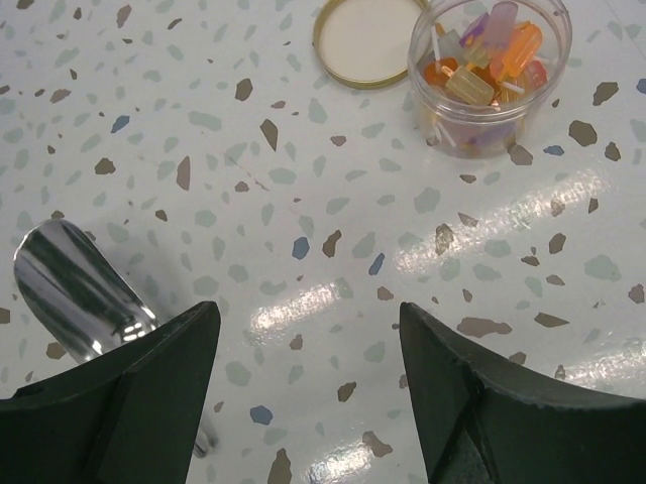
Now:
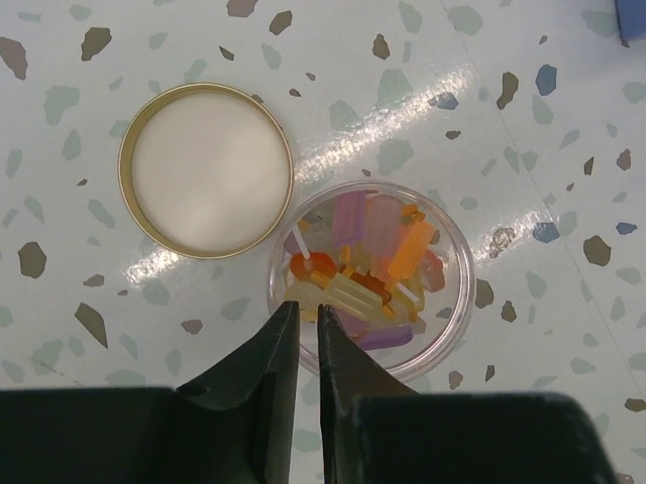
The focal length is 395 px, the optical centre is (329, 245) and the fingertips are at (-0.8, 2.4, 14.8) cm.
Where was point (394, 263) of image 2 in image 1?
[507, 55]
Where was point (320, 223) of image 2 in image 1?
[451, 31]
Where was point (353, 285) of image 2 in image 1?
[473, 75]
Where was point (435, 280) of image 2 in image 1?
[539, 83]
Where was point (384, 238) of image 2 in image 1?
[502, 31]
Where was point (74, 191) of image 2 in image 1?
[280, 48]
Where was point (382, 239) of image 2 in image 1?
[500, 31]
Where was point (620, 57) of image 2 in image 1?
out of view
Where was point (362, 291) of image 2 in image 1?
[480, 79]
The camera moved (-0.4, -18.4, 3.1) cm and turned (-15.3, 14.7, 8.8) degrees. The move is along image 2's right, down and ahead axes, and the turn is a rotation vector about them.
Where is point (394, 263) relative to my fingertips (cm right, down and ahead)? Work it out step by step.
In image 1: (507, 55)
Lens distortion: small
Corrected for the turn = (507, 55) rotated by (15.3, -14.7, -8.8) degrees = (375, -98)
Parallax in y = -98 - 263 = -361 px
Pixels from centre = -98 - 245 = -343 px
Depth = (focal length × move down - pixels from centre × move ahead) / parallax = (395 × (-18.4) - (-343) × 3.1) / (-361) = (-7268 - (-1063.3)) / (-361) = -6204.7 / (-361) = 17.2 cm
Right of the camera = (x - centre x) × depth / focal length = (394 - 329) × 17.2 / 395 = 2.8 cm
Down from the camera = (y - centre y) × depth / focal length = (263 - 245) × 17.2 / 395 = 0.8 cm
From the fingertips = (right, down, depth) - fingertips = (2.8, 0.8, 17.2) - (-0.8, 2.4, 14.8) = (3.6, -1.6, 2.4) cm
Would closing now pinch that exact spot? no
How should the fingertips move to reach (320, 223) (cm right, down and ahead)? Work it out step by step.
In image 1: (451, 31)
Lens distortion: small
Corrected for the turn = (451, 31) rotated by (15.3, -14.7, -8.8) degrees = (312, -132)
Parallax in y = -132 - 223 = -355 px
Pixels from centre = -132 - 245 = -377 px
Depth = (focal length × move down - pixels from centre × move ahead) / parallax = (395 × (-18.4) - (-377) × 3.1) / (-355) = (-7268 - (-1168.7)) / (-355) = -6099.3 / (-355) = 17.2 cm
Right of the camera = (x - centre x) × depth / focal length = (320 - 329) × 17.2 / 395 = -0.4 cm
Down from the camera = (y - centre y) × depth / focal length = (223 - 245) × 17.2 / 395 = -1.0 cm
From the fingertips = (right, down, depth) - fingertips = (-0.4, -1.0, 17.2) - (-0.8, 2.4, 14.8) = (0.4, -3.4, 2.4) cm
Would closing now pinch that exact spot? no
